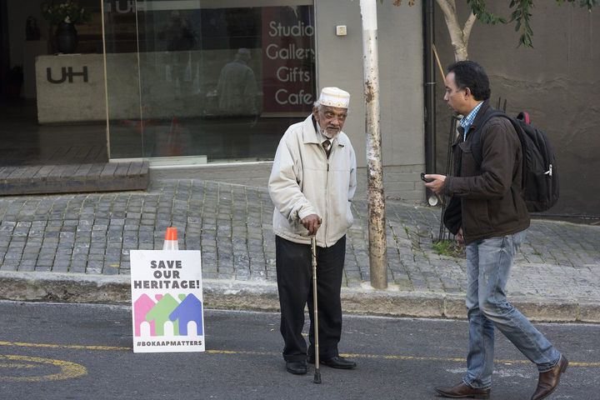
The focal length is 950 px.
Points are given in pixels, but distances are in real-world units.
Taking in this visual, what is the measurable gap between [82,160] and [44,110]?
16.6ft

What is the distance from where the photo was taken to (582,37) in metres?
11.4

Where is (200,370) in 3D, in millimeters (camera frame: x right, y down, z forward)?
(-650, 1112, 6180)

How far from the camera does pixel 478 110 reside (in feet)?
17.9

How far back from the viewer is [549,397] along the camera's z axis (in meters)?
5.82

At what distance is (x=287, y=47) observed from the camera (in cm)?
1157

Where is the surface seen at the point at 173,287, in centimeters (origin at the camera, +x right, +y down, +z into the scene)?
(-87, 60, 655)

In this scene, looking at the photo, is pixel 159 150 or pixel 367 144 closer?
pixel 367 144

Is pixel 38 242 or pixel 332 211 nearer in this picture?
pixel 332 211

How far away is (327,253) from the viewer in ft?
20.1

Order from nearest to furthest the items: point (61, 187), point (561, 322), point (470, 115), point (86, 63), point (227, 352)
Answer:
point (470, 115)
point (227, 352)
point (561, 322)
point (61, 187)
point (86, 63)

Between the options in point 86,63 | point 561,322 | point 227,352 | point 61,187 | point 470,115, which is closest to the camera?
point 470,115

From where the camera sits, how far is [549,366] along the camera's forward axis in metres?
5.51

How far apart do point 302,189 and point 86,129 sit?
10019 mm

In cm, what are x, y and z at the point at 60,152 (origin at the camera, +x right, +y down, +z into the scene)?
(-319, -64, 1262)

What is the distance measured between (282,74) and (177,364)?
603 cm

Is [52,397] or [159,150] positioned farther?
[159,150]

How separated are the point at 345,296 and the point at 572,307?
1897mm

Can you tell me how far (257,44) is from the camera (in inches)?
456

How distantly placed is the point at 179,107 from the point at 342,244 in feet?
19.4

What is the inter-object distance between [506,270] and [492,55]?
21.2 ft

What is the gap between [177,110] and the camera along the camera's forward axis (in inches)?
460

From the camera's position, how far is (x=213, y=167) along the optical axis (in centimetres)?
1148
